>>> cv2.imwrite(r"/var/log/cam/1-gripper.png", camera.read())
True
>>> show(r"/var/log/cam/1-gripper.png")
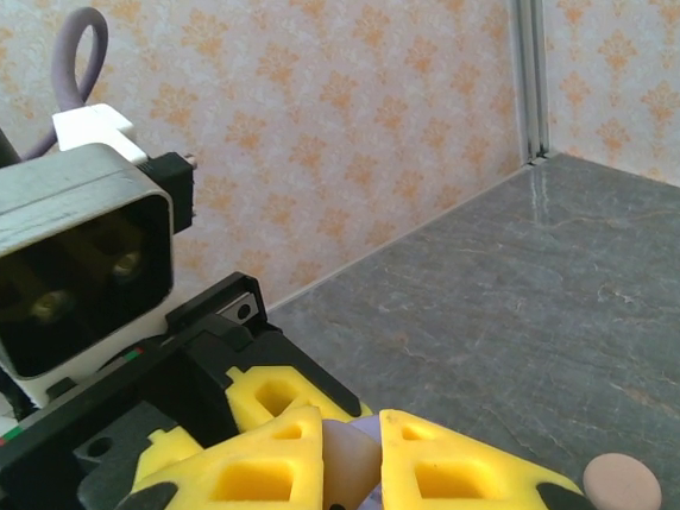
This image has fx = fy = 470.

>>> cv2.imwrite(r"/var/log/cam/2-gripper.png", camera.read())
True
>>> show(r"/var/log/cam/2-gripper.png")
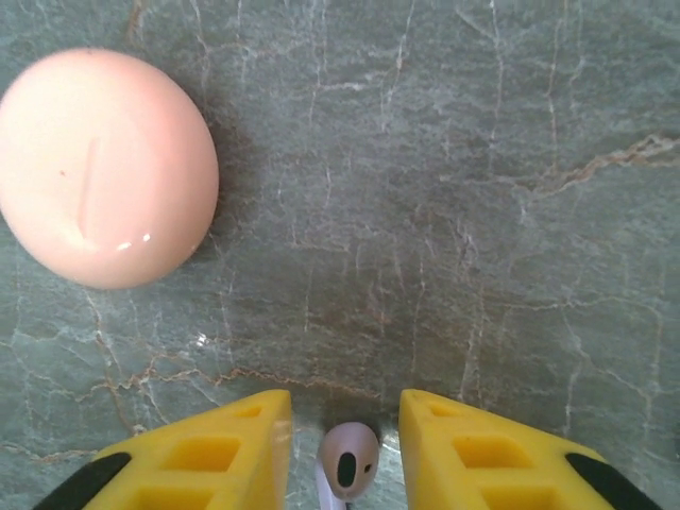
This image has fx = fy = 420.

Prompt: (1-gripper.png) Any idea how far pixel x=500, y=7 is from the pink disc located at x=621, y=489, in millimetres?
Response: around 673 mm

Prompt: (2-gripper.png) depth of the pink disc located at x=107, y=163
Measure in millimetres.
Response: around 78 mm

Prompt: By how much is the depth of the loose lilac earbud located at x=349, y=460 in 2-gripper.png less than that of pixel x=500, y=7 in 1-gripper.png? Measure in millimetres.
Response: 623 mm

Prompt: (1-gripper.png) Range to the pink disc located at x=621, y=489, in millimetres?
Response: around 323 mm

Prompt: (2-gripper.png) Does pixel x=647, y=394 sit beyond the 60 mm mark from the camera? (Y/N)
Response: Y

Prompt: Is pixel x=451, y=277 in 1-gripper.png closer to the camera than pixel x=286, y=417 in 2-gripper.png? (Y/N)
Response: N

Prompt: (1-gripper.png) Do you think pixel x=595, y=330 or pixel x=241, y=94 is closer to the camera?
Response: pixel x=595, y=330

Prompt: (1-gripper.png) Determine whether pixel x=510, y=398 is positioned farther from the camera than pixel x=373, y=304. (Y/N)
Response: N

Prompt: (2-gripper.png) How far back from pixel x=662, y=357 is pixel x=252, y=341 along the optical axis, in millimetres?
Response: around 20 mm

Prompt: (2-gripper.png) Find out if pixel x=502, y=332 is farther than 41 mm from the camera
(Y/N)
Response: Y

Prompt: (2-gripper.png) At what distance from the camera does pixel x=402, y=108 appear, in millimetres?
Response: around 84 mm

